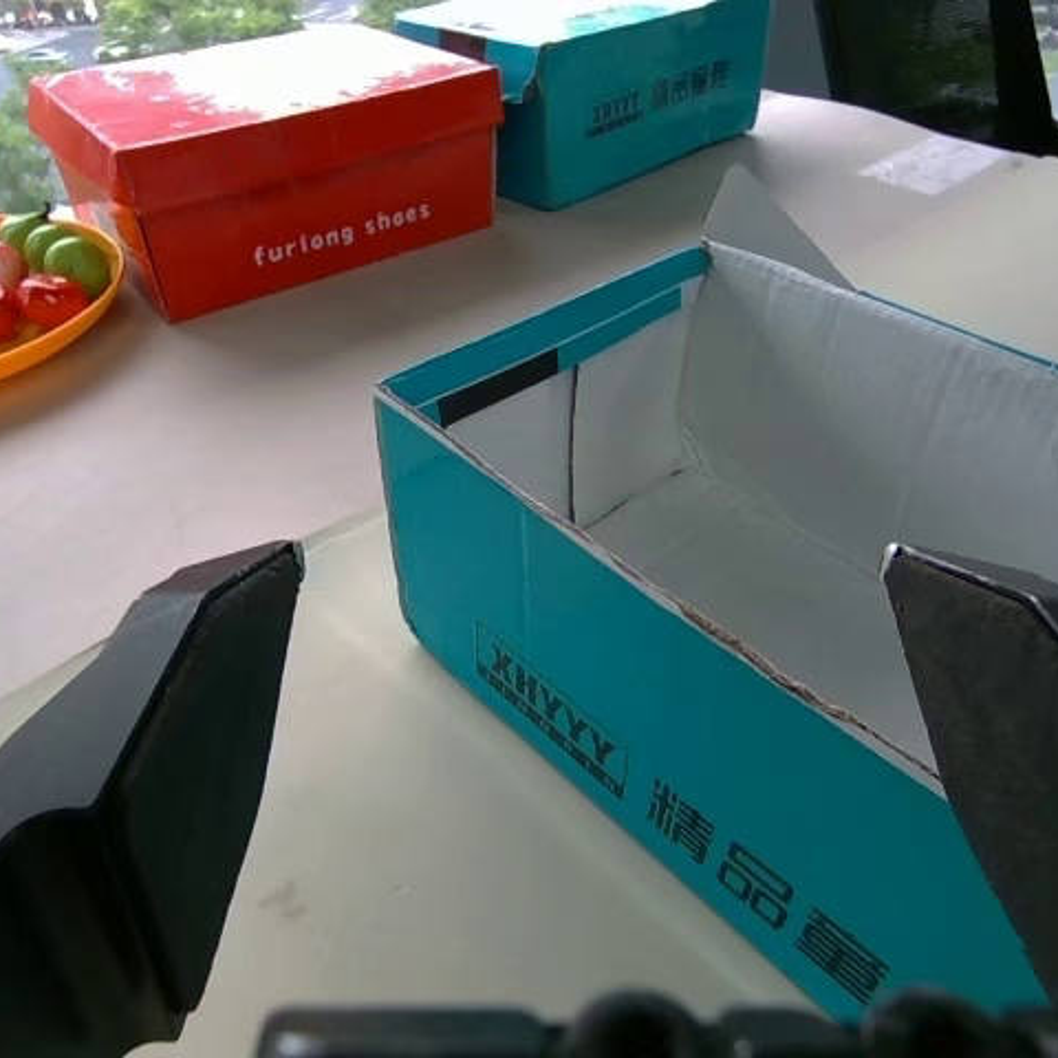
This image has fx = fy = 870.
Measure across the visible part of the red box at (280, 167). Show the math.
Real size ≈ 22.7 cm
Edge pixels: (76, 205), (494, 129)
Size in pixels = √((494 - 76)² + (205 - 129)²) = 425 px
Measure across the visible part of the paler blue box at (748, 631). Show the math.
Real size ≈ 15.9 cm
Edge pixels: (628, 829), (938, 321)
Size in pixels = √((938 - 628)² + (829 - 321)²) = 595 px
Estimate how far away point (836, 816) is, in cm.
15.1
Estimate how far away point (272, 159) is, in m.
0.41
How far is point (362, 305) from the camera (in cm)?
44.3
